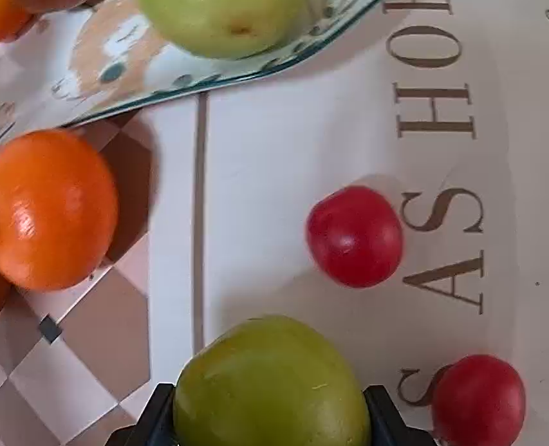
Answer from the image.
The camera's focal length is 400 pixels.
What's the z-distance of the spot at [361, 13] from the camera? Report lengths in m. ~0.110 metres.
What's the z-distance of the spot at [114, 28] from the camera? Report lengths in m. ~0.167 metres.
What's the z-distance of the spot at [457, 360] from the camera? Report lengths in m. ~0.117 metres.
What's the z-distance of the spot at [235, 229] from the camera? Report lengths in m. ~0.144 metres.
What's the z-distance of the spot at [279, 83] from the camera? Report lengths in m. ~0.147 metres.
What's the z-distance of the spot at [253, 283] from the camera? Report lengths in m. ~0.140 metres.
